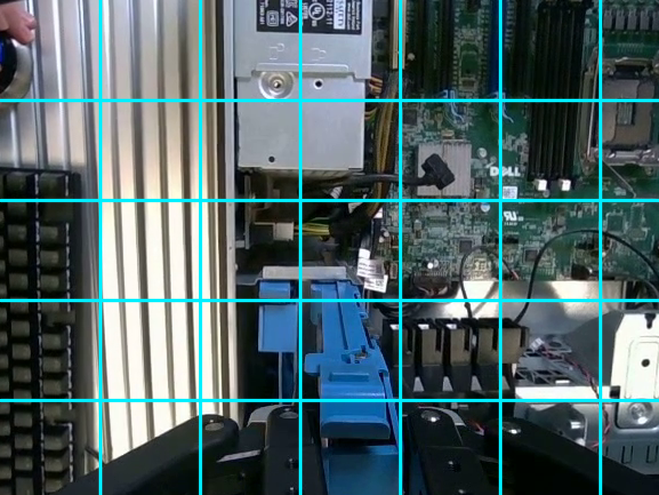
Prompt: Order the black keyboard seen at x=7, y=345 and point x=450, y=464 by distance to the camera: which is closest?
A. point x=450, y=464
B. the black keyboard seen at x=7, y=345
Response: A.

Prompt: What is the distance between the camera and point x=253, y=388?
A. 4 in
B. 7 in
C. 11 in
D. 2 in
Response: C.

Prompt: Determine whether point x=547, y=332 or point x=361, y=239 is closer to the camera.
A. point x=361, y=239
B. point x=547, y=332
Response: A.

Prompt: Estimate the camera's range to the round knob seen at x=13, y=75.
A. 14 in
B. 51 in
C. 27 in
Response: A.

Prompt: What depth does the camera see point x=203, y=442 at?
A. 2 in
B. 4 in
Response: B.

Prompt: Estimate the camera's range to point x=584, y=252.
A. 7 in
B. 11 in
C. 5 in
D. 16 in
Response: D.

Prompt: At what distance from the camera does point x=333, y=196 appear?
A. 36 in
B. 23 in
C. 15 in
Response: C.

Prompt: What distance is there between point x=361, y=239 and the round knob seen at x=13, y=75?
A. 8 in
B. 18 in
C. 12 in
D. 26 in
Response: C.

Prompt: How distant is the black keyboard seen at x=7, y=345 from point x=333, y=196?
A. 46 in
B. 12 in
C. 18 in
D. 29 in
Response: B.

